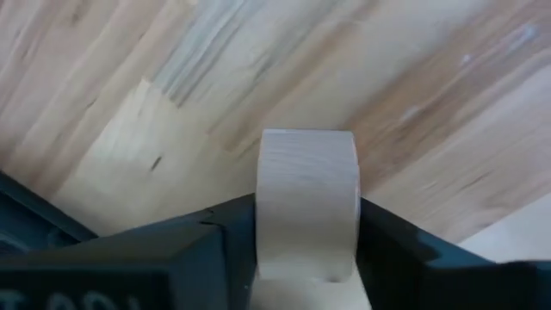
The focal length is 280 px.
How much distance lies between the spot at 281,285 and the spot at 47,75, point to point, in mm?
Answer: 126
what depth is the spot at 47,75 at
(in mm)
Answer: 96
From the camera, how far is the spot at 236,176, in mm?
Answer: 107
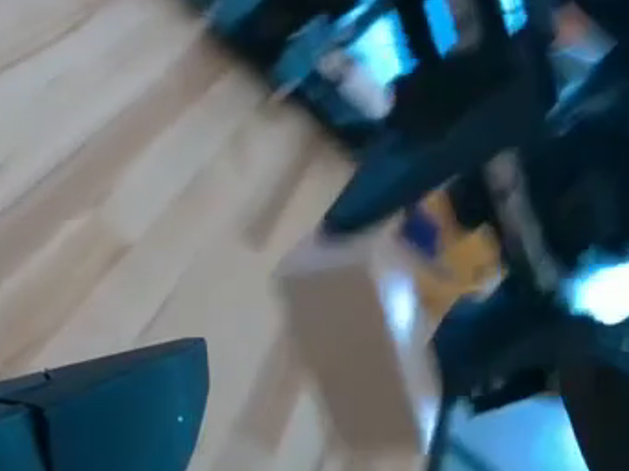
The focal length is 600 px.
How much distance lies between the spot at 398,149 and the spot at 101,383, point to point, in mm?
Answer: 133
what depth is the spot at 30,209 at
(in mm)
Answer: 420
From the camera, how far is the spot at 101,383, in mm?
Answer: 78
